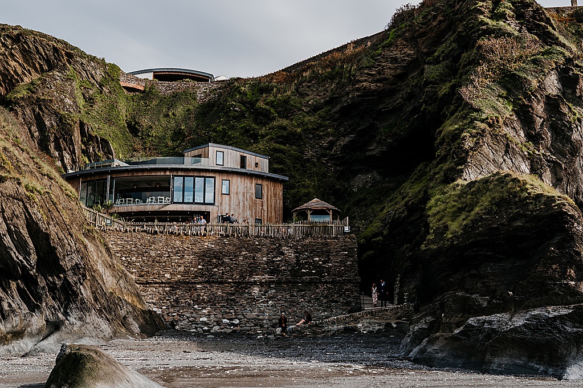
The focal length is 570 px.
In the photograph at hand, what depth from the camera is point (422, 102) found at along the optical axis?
37.9 meters

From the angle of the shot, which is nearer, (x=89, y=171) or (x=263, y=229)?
(x=263, y=229)

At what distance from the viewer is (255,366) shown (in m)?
16.9

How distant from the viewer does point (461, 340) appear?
56.1 ft

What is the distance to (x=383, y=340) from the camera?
23.0 m

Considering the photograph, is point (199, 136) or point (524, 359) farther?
point (199, 136)

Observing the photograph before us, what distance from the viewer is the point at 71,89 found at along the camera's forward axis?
160ft

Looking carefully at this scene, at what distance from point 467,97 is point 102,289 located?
22.4 meters

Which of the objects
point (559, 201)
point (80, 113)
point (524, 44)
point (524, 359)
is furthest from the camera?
point (80, 113)

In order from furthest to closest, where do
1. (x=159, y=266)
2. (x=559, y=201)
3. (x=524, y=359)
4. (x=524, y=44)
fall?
(x=524, y=44) → (x=159, y=266) → (x=559, y=201) → (x=524, y=359)

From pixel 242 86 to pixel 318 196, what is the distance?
18.1 metres

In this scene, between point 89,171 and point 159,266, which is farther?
point 89,171

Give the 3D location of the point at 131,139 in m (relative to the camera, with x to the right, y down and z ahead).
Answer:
(-14.56, -5.00, 52.66)

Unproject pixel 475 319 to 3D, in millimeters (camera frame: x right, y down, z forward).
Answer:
(5594, 3805, 17356)

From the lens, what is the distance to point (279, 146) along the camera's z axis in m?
46.7

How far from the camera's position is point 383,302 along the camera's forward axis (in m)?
26.8

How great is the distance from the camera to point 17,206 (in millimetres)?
20174

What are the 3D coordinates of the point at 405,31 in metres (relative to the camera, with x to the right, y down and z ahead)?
(9.52, -13.61, 47.04)

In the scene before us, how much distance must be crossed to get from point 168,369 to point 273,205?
24067mm

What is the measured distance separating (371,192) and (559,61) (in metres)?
14.7

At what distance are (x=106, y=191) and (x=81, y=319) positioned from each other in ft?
57.6

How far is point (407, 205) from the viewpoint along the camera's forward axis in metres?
31.0

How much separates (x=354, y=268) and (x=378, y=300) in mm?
2482
